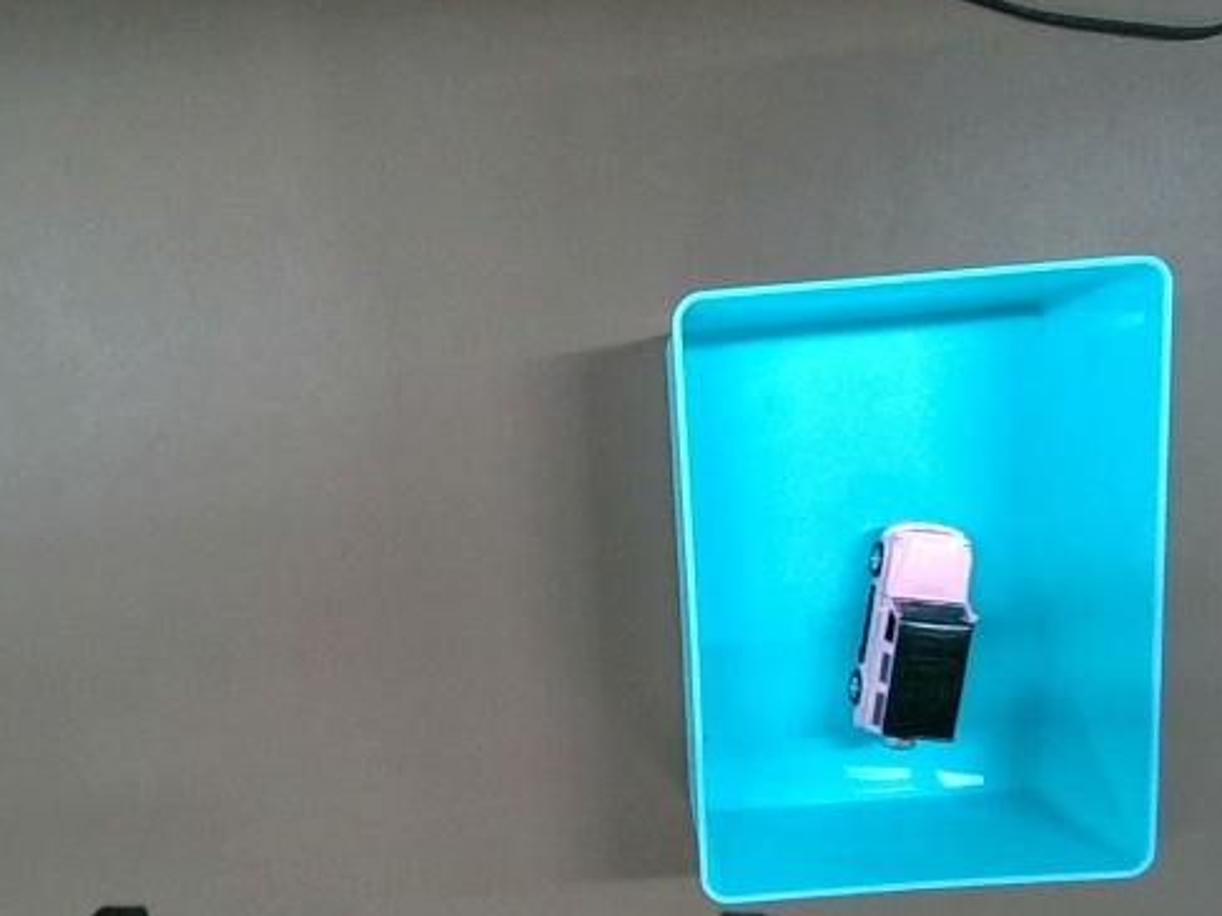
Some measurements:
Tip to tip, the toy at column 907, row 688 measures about 13 centimetres.
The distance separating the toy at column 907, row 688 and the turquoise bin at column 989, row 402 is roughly 17 centimetres.
